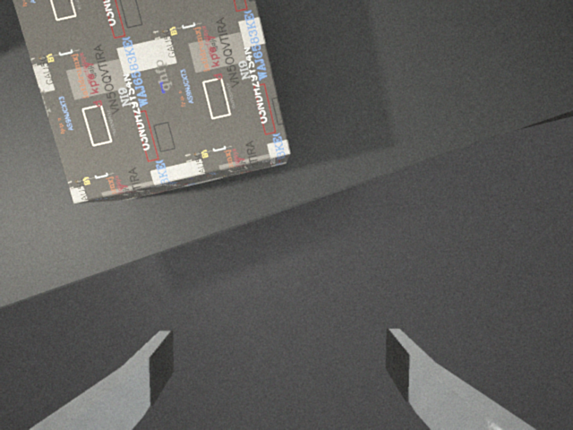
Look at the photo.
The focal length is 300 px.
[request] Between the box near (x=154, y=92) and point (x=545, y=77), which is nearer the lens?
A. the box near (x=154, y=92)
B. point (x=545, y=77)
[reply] A.
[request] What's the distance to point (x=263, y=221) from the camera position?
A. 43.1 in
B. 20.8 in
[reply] A.
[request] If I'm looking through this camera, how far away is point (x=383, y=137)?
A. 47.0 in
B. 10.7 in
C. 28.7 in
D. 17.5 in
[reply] B.
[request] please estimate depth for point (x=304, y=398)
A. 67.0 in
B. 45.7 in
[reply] B.
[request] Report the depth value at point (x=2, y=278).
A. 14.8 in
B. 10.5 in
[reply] B.
